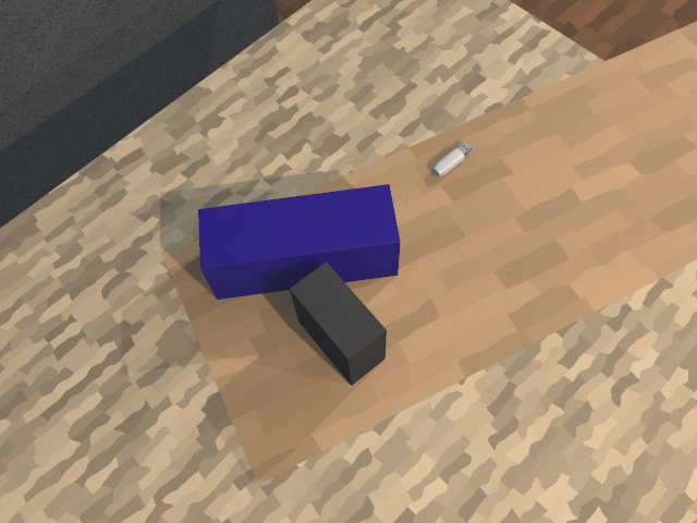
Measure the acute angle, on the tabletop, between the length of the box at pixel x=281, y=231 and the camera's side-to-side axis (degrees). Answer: 8°
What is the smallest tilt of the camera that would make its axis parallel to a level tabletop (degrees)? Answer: 64°
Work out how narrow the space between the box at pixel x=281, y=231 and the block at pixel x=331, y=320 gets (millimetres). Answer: 11 millimeters
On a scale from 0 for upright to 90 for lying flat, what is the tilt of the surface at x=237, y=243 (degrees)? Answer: 90°
